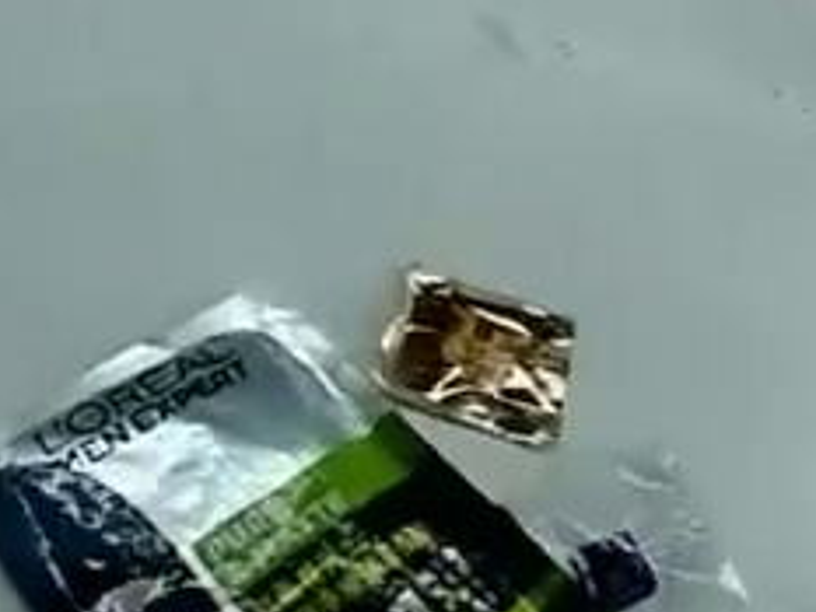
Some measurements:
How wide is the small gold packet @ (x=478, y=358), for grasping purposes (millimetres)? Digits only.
63
